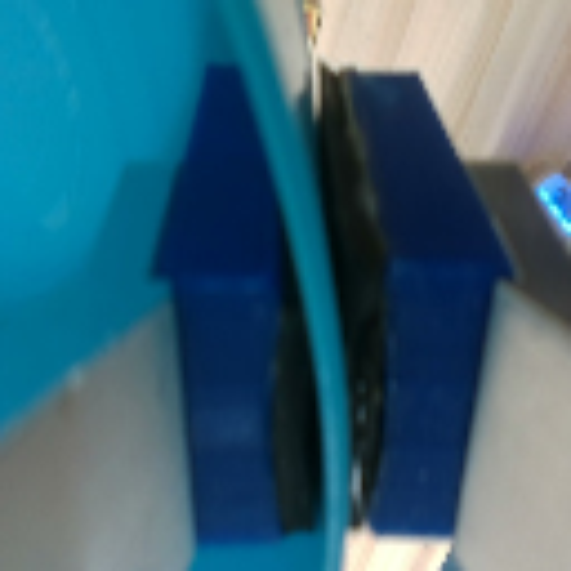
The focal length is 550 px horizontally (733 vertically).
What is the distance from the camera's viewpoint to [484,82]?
2.063 ft

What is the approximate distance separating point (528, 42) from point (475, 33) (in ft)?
0.20

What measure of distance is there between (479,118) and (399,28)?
0.414ft

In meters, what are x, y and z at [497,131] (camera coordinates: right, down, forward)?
(0.247, -0.134, 0.651)

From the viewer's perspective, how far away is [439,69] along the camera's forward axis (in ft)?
2.04

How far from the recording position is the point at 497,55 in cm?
61.9

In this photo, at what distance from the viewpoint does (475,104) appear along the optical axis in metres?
0.64

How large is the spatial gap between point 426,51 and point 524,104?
0.13 metres

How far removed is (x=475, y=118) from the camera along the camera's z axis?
2.113ft

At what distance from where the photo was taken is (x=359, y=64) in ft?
2.02

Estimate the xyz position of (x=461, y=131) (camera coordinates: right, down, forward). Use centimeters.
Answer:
(20.5, -13.4, 65.0)

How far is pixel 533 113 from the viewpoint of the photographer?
25.35 inches

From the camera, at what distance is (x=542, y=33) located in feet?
2.00

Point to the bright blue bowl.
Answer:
(91, 180)
